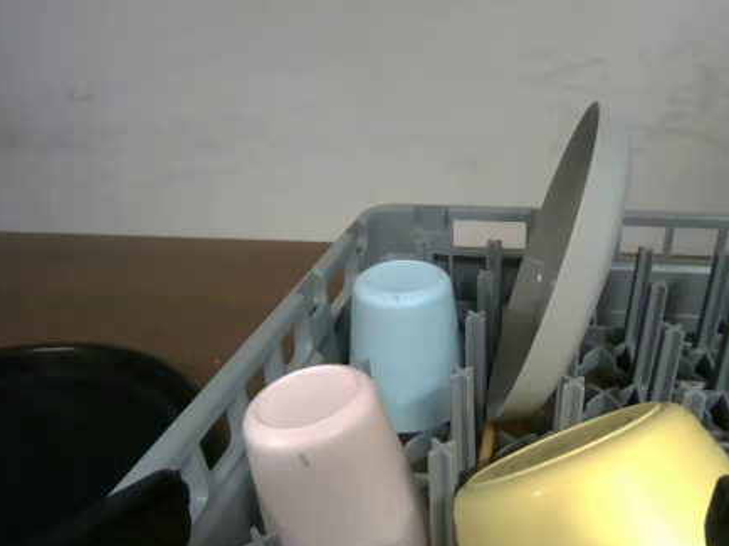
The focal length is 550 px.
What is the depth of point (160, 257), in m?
0.637
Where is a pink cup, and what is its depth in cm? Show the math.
Pixel: (333, 476)
Edge pixels: (262, 508), (406, 461)
Size in the image = √((406 - 262)² + (508 - 461)²) = 151 px
True size ≈ 6.2 cm
Distance from the camera = focal length × true size / size in the image = 550 × 6.2 / 151 = 22.6 cm
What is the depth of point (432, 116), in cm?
57.0
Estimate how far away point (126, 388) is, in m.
0.402
